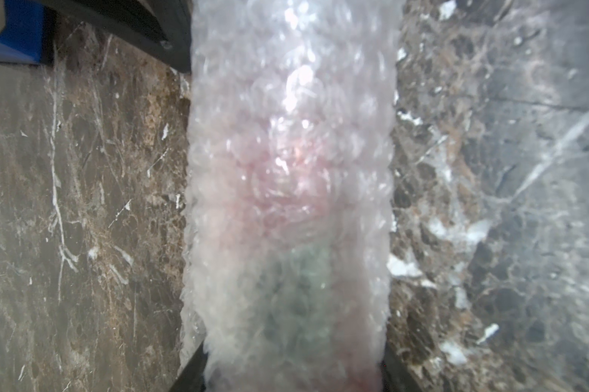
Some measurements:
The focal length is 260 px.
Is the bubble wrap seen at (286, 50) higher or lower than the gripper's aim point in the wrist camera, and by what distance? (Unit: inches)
Up 3.6 inches

